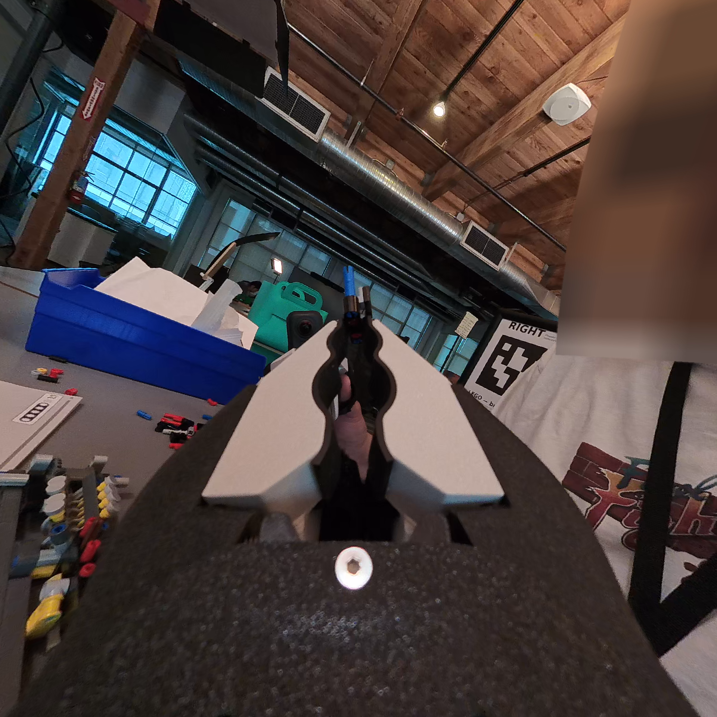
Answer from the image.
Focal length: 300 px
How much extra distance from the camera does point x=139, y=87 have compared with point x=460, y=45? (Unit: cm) 177.0 cm
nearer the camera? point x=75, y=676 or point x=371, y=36 point x=75, y=676
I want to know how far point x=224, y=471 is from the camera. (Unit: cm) 6.9 cm
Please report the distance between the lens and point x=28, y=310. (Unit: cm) 48.5 cm
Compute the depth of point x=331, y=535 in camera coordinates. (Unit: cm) 28.8 cm
